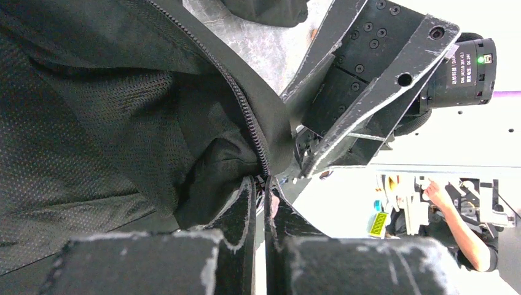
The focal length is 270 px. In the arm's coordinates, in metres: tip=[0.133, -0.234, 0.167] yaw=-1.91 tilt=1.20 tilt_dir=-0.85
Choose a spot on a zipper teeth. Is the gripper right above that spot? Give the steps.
Zipper teeth: at (242, 104)
Where the gripper would land: (194, 179)
Error right in the picture ≈ -0.021 m (measured in the arm's xy plane; from this camera angle, the point appears right of the landing spot)
Error up in the picture ≈ 0.039 m
Picture right, in the arm's axes = (cos(yaw), sin(yaw)) = (cos(-1.91), sin(-1.91)) = (-0.333, -0.943)
Picture up, in the arm's axes = (-sin(yaw), cos(yaw)) = (0.943, -0.333)
Move = error right · picture right + error up · picture up = -0.021 · (-0.333, -0.943) + 0.039 · (0.943, -0.333) = (0.044, 0.007) m
Goal = tip + move = (0.133, -0.234) + (0.044, 0.007) = (0.177, -0.227) m
Length of the move = √(0.044² + 0.007²) = 0.045 m
Lined up (within 0.02 m)? 0.045 ≥ 0.02, so no
